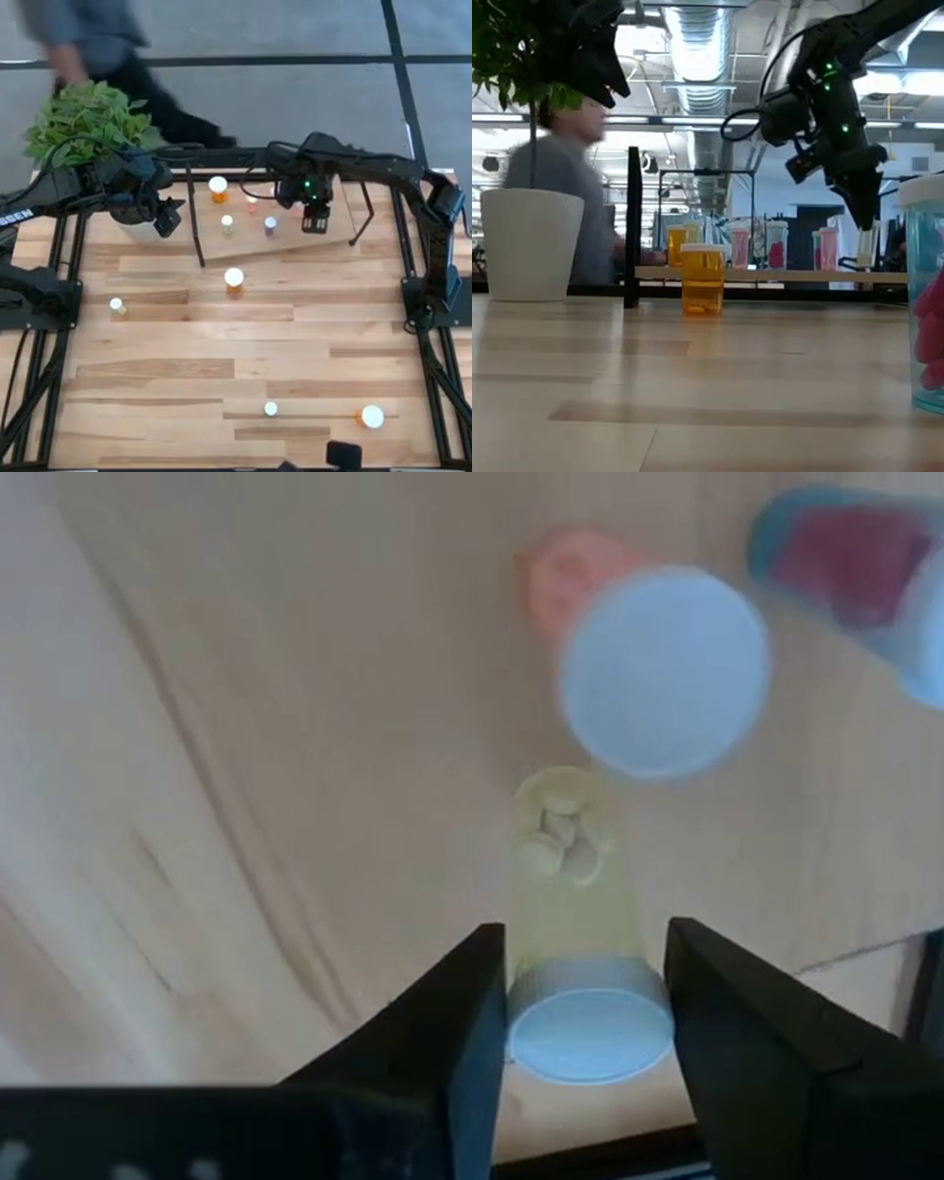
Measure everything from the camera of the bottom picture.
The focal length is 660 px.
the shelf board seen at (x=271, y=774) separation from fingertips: 0.127 metres
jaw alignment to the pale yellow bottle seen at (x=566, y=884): left: 0.003 metres, then up: 0.013 metres
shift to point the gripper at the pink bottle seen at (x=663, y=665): right: 0.007 metres, then up: 0.047 metres
